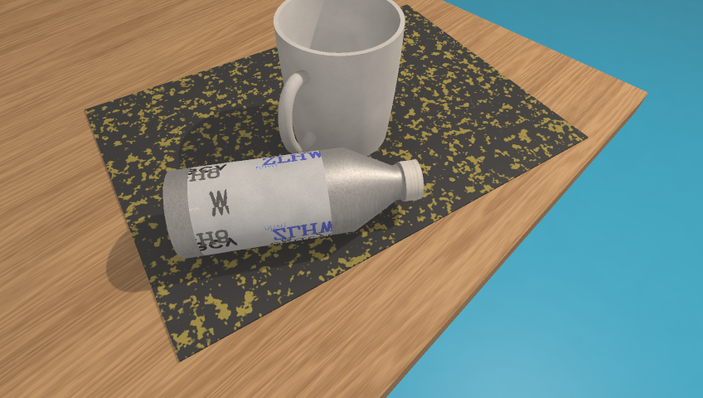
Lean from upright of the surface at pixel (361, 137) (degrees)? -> 4
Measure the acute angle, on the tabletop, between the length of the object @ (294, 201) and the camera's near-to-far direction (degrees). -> 78
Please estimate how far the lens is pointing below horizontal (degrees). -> 52
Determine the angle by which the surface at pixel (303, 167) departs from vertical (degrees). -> 90
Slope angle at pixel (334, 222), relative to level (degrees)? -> 82
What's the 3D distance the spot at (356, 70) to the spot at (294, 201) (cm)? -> 10
